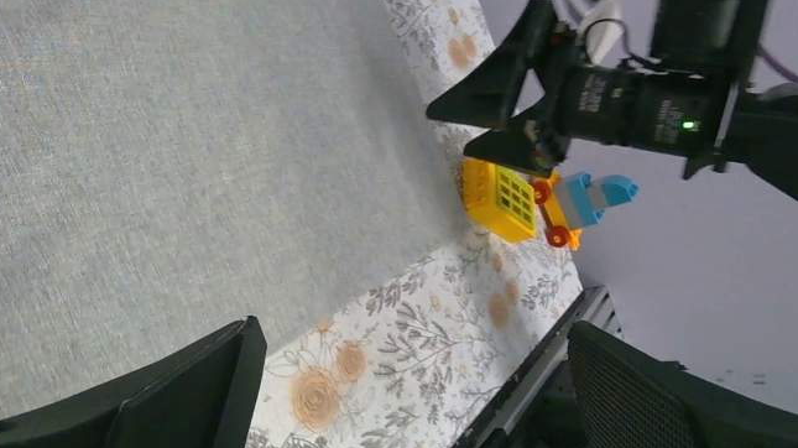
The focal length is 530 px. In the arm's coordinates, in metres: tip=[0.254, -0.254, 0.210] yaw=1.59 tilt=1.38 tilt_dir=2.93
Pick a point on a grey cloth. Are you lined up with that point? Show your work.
Grey cloth: pixel (171, 170)
Where the gripper would land if lowered vertically: (121, 395)
Gap right in the image ≈ 0.000 m
Gap up in the image ≈ 0.131 m
Image right, in the arm's axes = (cos(yaw), sin(yaw)) = (cos(1.59), sin(1.59)) = (-0.019, 1.000)
Image up, in the arm's axes = (-sin(yaw), cos(yaw)) = (-1.000, -0.019)
Move = gap right * image right + gap up * image up = 0.000 * (-0.019, 1.000) + 0.131 * (-1.000, -0.019) = (-0.131, -0.002) m
Goal = tip + move = (0.254, -0.254) + (-0.131, -0.002) = (0.123, -0.256) m
Length of the move = sqrt((-0.131)^2 + (-0.002)^2) = 0.131 m
Lined up (within 0.02 m)? 0.131 >= 0.02, so no
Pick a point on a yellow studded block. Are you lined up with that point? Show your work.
Yellow studded block: pixel (495, 191)
Where the gripper would land if lowered vertically: (121, 395)
Gap right in the image ≈ 0.304 m
Gap up in the image ≈ 0.236 m
Image right, in the arm's axes = (cos(yaw), sin(yaw)) = (cos(1.59), sin(1.59)) = (-0.019, 1.000)
Image up, in the arm's axes = (-sin(yaw), cos(yaw)) = (-1.000, -0.019)
Move = gap right * image right + gap up * image up = 0.304 * (-0.019, 1.000) + 0.236 * (-1.000, -0.019) = (-0.242, 0.300) m
Goal = tip + move = (0.254, -0.254) + (-0.242, 0.300) = (0.012, 0.046) m
Length of the move = sqrt((-0.242)^2 + 0.300^2) = 0.385 m
Lined up (within 0.02 m)? 0.385 >= 0.02, so no
